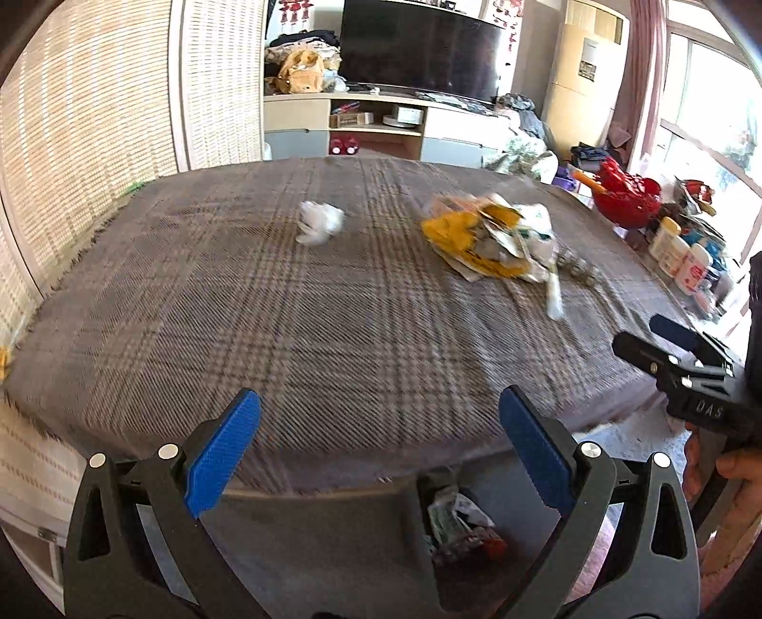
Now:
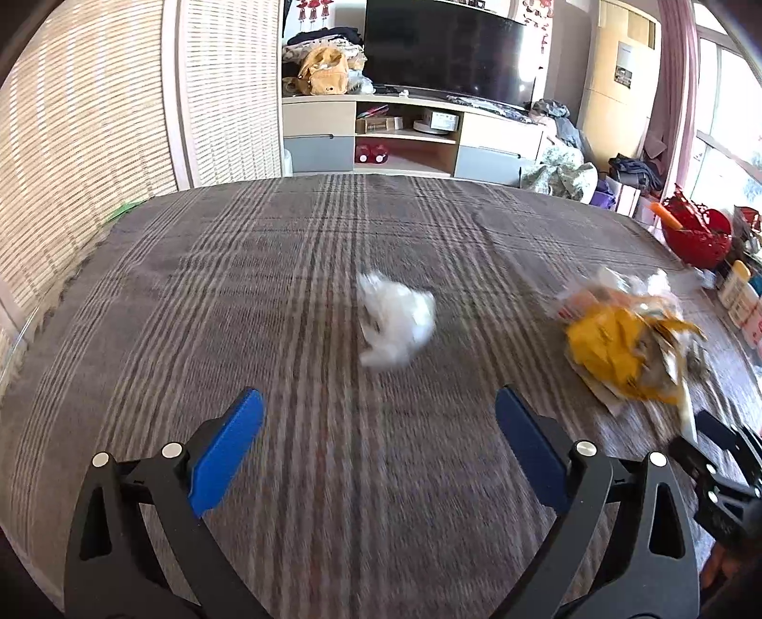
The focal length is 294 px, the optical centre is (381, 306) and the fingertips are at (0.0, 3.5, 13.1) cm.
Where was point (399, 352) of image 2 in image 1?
[318, 235]
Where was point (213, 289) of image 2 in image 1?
[215, 220]
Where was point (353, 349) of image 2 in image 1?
[294, 238]
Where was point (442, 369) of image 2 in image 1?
[343, 247]
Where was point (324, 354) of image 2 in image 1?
[279, 242]
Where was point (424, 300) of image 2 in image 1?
[334, 211]
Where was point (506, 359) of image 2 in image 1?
[387, 245]
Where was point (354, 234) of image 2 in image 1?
[307, 191]
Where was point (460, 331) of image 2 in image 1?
[360, 232]
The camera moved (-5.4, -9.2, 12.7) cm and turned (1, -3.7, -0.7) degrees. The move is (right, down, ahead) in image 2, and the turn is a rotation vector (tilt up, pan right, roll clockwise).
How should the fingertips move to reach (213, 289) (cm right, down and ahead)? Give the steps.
In image 1: (215, 220)
Lens distortion: too large to triangulate
Depth ≈ 20.4 cm
Right of the camera ≈ -13.3 cm
Down from the camera ≈ -1.4 cm
Offset = (right, down, depth) − fingertips = (-13.3, -1.4, 20.4) − (0.0, 3.5, 13.1) = (-13.3, -4.9, 7.3) cm
Between the fingers? no
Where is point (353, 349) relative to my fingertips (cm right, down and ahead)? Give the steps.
In image 1: (294, 238)
Lens distortion: small
Without the rotation = (294, 238) rotated by (-1, 3.7, 0.7) degrees = (315, 244)
Shift in y = 244 − 349 = -105 px
Pixels from centre = 244 − 306 = -62 px
Depth = (focal length × move down − pixels from centre × move ahead) / shift = (294 × (-9.2) − (-62) × 12.7) / (-105) = (-2704.8 − (-787.4)) / (-105) = -1917.4 / (-105) = 18.3 cm
Right of the camera = (x − centre x) × depth / focal length = (353 − 381) × 18.3 / 294 = -1.7 cm
Down from the camera = (y − centre y) × depth / focal length = (349 − 306) × 18.3 / 294 = 2.7 cm
Offset = (right, down, depth) − fingertips = (-1.7, 2.7, 18.3) − (0.0, 3.5, 13.1) = (-1.7, -0.8, 5.2) cm
Between the fingers? no
